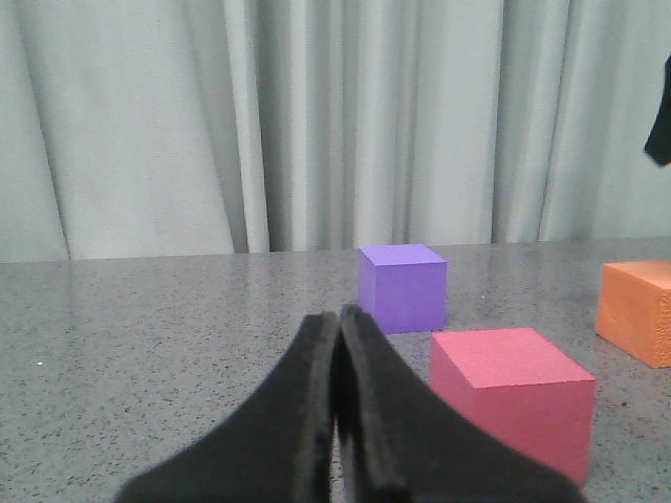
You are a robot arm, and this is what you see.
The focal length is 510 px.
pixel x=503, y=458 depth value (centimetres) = 6.3
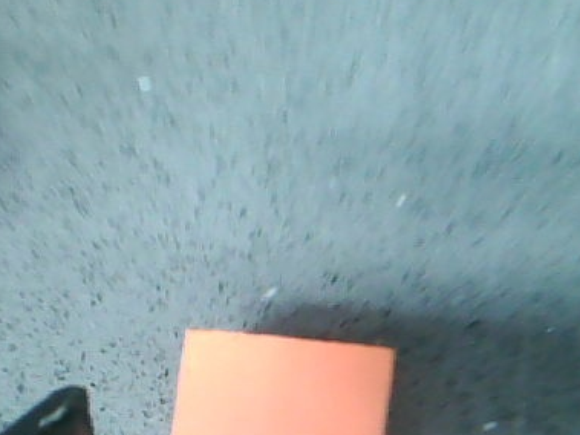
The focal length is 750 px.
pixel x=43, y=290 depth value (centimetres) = 28.4
